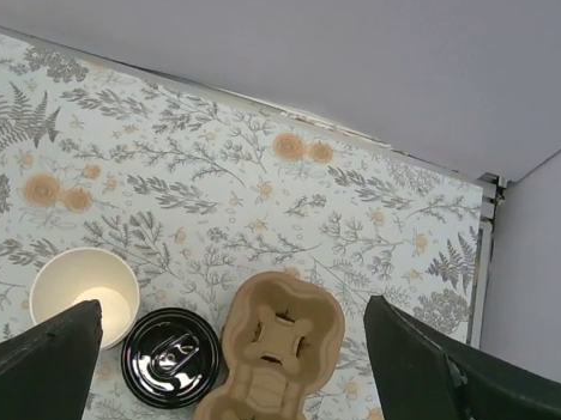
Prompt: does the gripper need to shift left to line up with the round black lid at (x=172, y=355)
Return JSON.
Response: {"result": true}

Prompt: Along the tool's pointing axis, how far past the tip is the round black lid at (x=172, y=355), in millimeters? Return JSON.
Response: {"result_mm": 123}

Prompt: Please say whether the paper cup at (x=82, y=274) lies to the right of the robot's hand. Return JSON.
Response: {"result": false}

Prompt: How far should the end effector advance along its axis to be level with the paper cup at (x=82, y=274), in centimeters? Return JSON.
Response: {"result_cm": 17.5}

